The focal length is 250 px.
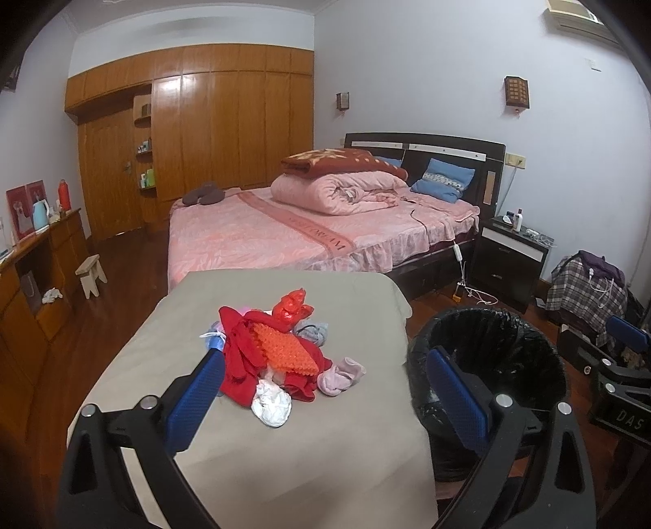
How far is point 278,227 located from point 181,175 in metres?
2.390

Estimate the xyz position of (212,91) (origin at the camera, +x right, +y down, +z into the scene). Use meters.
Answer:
(-1.422, -2.353, 2.264)

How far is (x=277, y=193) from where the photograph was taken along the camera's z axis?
5.139 feet

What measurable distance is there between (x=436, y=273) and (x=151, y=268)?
2292 millimetres

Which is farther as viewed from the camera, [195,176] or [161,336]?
[195,176]

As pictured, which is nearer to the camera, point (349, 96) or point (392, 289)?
point (392, 289)

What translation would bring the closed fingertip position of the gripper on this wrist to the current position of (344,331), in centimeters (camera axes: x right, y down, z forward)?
(3.6, 6.7, 32.8)

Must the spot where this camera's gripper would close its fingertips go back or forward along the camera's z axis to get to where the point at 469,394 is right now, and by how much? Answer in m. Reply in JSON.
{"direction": "back", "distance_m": 0.059}

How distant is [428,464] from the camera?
0.749 feet

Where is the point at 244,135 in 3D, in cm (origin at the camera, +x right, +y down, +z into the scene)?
(-106.9, -188.2, 280.3)

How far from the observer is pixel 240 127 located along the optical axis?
2719mm

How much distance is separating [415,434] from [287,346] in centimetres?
21.3

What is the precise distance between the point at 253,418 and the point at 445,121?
2.303 m

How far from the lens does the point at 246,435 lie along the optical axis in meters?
0.268

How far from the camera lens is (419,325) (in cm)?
121.6

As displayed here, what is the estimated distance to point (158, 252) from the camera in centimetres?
215.8

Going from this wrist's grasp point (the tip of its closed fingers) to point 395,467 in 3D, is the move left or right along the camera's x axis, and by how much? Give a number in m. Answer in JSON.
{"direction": "right", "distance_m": 0.085}

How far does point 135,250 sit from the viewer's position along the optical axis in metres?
2.230

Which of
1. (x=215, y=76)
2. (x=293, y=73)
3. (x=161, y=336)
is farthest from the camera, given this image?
(x=293, y=73)

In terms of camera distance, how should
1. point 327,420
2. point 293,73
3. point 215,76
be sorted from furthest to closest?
1. point 293,73
2. point 215,76
3. point 327,420

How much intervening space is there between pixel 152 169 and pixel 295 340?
336.1 centimetres

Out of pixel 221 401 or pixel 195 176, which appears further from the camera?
pixel 195 176

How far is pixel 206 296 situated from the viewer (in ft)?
1.810

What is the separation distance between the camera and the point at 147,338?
0.407 metres

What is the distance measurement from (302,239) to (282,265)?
20.8cm

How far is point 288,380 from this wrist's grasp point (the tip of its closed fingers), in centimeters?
19.6

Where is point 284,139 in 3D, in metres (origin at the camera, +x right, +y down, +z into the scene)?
(-0.577, -1.954, 3.123)
